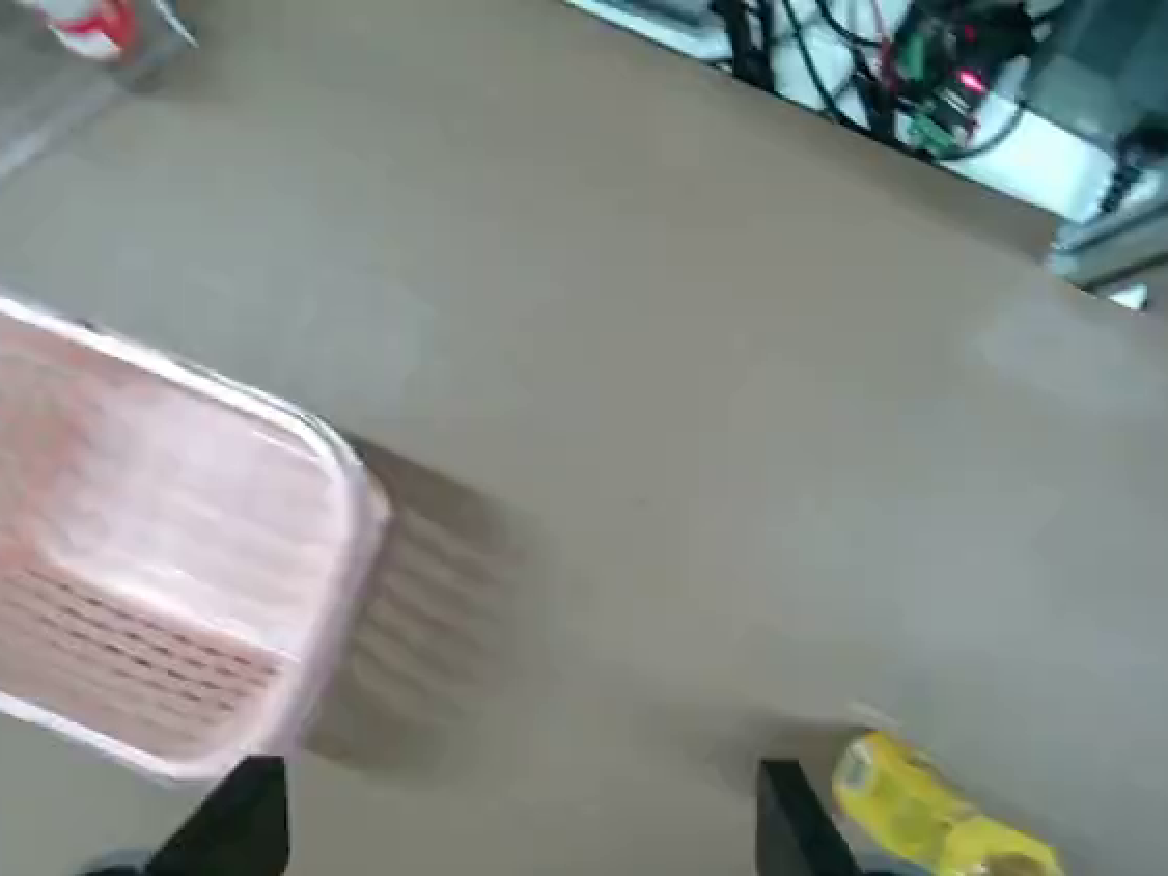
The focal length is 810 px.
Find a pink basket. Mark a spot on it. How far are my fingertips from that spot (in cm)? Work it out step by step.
Where the fingertips would meet: at (527, 771), depth ≈ 15.6 cm
Pink basket: at (140, 540), depth ≈ 56.6 cm
Forward = object depth − fingertip depth = 56.6 − 15.6 = 41.0 cm
Right of the fingertips ≈ -29.6 cm
Down from the fingertips ≈ -2.9 cm
Distance = √(forward² + right² + down²) = √(41.0² + (-29.6)² + (-2.9)²) = 50.7 cm
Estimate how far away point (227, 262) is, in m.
0.567
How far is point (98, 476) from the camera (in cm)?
56.6
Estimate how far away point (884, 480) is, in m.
0.568
